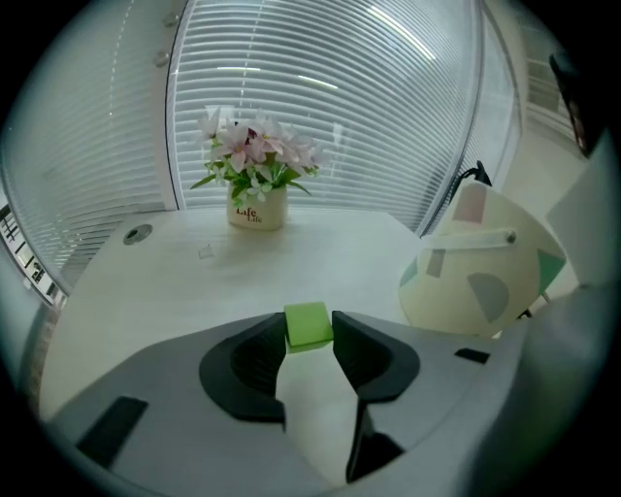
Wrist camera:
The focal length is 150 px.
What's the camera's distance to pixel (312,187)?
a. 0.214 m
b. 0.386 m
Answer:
b. 0.386 m
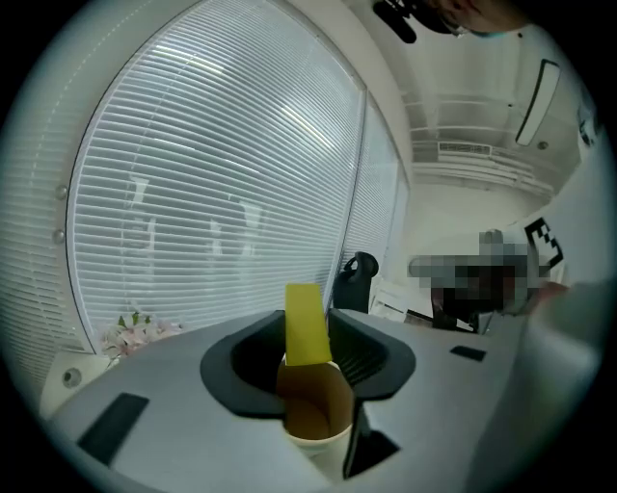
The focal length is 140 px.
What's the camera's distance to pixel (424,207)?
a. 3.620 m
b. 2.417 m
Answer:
b. 2.417 m
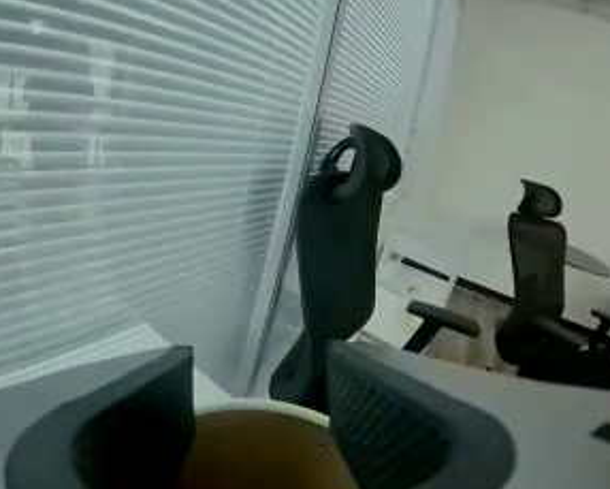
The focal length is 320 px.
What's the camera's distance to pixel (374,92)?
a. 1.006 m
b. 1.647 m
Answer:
a. 1.006 m
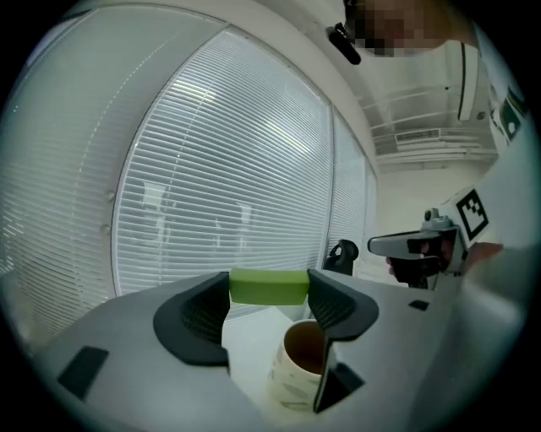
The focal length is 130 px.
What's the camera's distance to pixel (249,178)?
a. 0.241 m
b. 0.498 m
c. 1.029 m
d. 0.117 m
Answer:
b. 0.498 m
